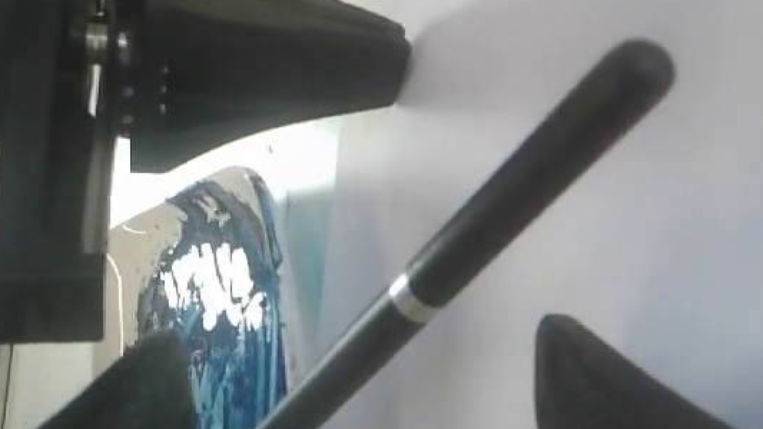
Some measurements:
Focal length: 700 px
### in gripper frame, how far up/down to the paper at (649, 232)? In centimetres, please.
2.1 cm up

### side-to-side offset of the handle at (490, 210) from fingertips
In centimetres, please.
2.0 cm right

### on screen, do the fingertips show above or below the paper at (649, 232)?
Below

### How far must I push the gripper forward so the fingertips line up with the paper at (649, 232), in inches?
0.6 in

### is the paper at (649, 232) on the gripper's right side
Yes

